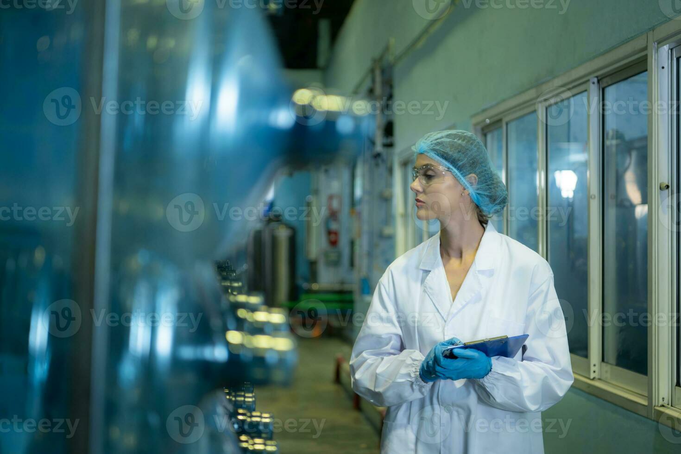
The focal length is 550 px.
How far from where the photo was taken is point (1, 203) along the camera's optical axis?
30.4 inches

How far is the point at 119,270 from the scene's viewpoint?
784 mm

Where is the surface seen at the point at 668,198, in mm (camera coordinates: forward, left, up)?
(1586, -953, 81)

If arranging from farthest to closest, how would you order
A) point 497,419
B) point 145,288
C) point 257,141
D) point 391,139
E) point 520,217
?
point 391,139 → point 257,141 → point 520,217 → point 497,419 → point 145,288

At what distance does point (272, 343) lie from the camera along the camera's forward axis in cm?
379

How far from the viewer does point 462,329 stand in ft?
4.19

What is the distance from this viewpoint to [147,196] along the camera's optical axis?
0.85 m

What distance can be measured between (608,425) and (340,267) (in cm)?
544

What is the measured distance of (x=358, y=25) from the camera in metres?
6.10

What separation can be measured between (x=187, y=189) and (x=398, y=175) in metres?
3.62

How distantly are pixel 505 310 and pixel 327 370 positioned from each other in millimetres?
4434

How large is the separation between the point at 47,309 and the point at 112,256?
127mm

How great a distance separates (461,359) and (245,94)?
2.14 metres

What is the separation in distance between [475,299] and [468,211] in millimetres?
231

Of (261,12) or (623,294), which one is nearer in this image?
(623,294)

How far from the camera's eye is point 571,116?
2.17 meters

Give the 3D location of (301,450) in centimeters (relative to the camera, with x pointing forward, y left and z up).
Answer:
(325, 23, -133)

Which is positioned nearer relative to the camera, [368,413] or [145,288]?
[145,288]

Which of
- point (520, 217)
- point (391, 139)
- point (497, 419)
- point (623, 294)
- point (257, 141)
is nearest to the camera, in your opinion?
point (497, 419)

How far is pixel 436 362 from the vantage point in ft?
3.74

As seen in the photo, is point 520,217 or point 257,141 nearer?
point 520,217

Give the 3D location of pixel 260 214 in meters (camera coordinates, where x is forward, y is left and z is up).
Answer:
(6.30, 0.92, 0.15)

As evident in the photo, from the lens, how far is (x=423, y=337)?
1.30 meters
